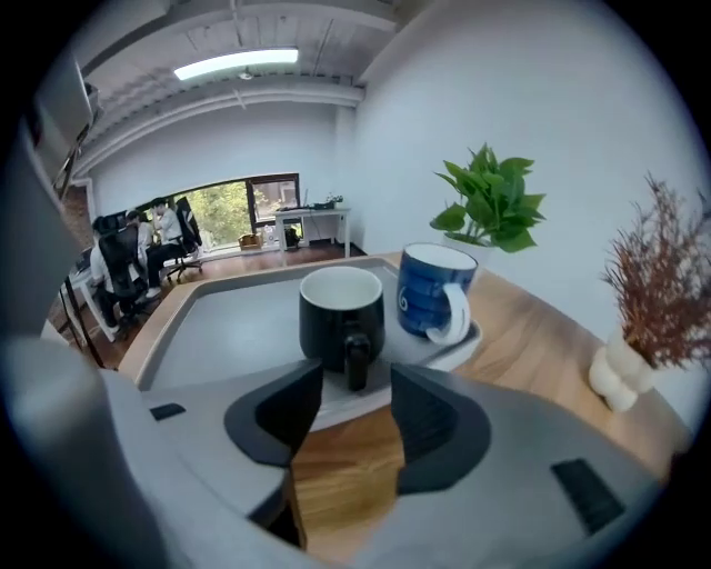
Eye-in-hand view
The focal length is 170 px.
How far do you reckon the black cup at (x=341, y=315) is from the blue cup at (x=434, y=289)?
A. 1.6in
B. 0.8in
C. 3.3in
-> C.
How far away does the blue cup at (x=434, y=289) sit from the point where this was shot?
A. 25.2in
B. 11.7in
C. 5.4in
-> C.
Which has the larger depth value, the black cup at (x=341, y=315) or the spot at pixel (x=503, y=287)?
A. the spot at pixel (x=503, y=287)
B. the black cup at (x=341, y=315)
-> A.
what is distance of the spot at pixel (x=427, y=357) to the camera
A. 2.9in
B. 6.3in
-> B.
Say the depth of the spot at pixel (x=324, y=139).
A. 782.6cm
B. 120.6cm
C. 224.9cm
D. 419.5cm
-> C.
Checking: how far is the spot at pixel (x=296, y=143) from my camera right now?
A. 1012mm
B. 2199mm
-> B.
